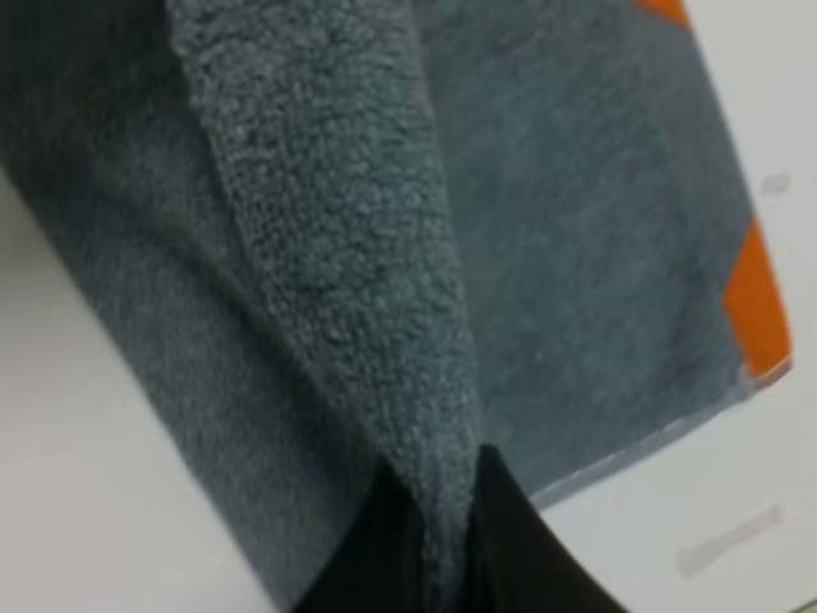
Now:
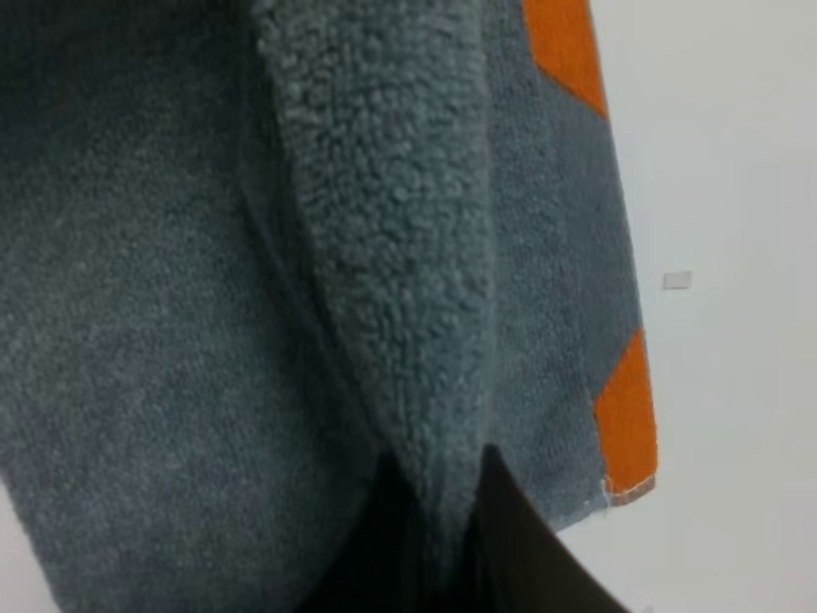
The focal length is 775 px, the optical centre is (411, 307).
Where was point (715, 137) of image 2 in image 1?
[781, 61]
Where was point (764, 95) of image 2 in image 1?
out of view
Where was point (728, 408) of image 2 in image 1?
out of view
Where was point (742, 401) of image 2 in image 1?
out of view
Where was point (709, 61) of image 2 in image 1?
out of view
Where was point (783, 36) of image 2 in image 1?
out of view
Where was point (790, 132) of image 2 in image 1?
out of view
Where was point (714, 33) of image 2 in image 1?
out of view
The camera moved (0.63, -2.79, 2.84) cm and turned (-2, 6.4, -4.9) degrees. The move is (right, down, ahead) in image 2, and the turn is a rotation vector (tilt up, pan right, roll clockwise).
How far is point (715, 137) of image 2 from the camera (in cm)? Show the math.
Same point in image 1: (781, 61)
Lens distortion: small
Without the rotation = (781, 61) rotated by (2, -6.4, 4.9) degrees = (703, 71)
Shift in y = 71 - 137 = -66 px
Pixels from centre = 71 - 307 = -236 px
Depth = (focal length * move down - pixels from centre * move ahead) / shift = (775 * (-2.79) - (-236) * 2.84) / (-66) = (-2162.25 - (-670.24)) / (-66) = -1492.01 / (-66) = 22.6 cm
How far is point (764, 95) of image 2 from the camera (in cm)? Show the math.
Same point in image 1: out of view, so can't triangulate
Depth by eye ≈ 23.2 cm
